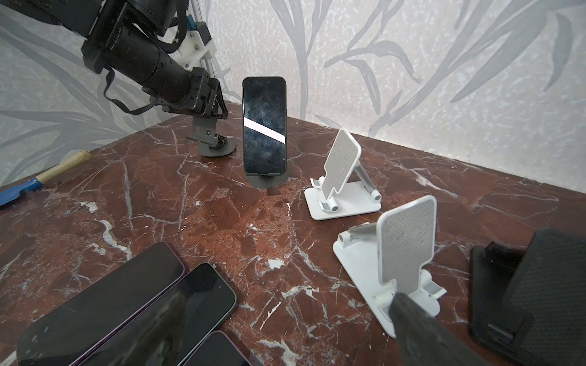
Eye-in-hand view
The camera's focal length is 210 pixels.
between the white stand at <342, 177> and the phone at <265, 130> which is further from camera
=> The phone.
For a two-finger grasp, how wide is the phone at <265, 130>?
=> About 0.070 metres.
